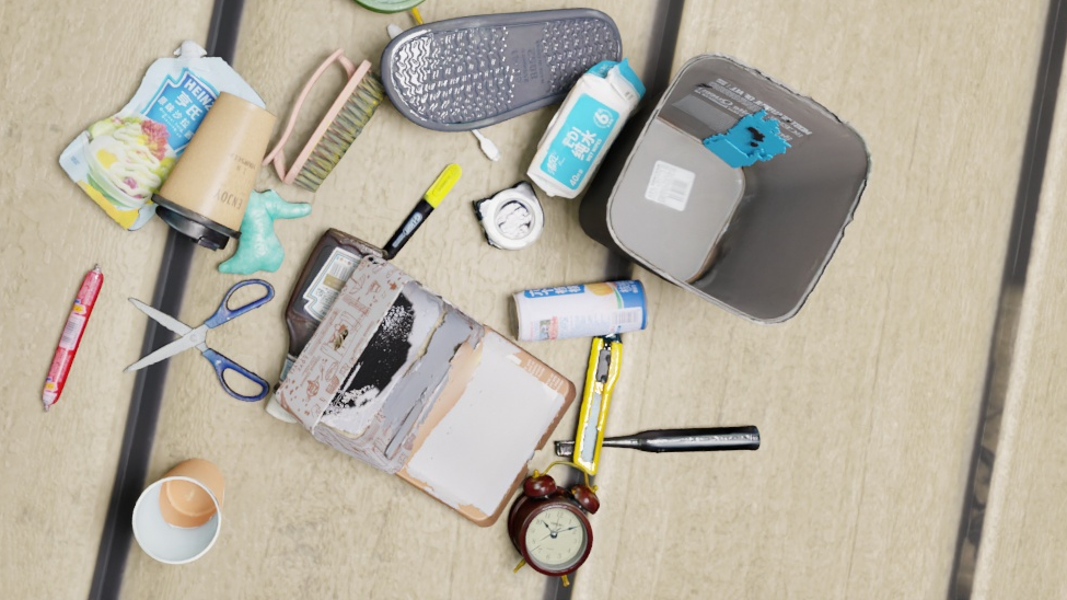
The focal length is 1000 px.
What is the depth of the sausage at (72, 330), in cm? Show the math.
Opposite edges: (97, 266), (44, 409)
True size across the view ~ 15.2 cm
Size in pixels = sqrt((97 - 44)**2 + (409 - 266)**2) = 153 px
Distance = focal length * true size / size in pixels = 1000 * 15.2 / 153 = 99.3 cm
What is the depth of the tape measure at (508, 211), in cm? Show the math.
Opposite edges: (483, 232), (541, 206)
True size across the view ~ 6.5 cm
Size in pixels = sqrt((541 - 483)**2 + (232 - 206)**2) = 64 px
Distance = focal length * true size / size in pixels = 1000 * 6.5 / 64 = 101.6 cm
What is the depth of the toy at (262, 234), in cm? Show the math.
Opposite edges: (274, 191), (236, 274)
True size across the view ~ 9.3 cm
Size in pixels = sqrt((274 - 236)**2 + (274 - 191)**2) = 91 px
Distance = focal length * true size / size in pixels = 1000 * 9.3 / 91 = 102.2 cm
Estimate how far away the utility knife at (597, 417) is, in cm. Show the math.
Opposite edges: (612, 335), (587, 481)
True size across the view ~ 15.3 cm
Size in pixels = sqrt((612 - 587)**2 + (481 - 335)**2) = 148 px
Distance = focal length * true size / size in pixels = 1000 * 15.3 / 148 = 103.4 cm
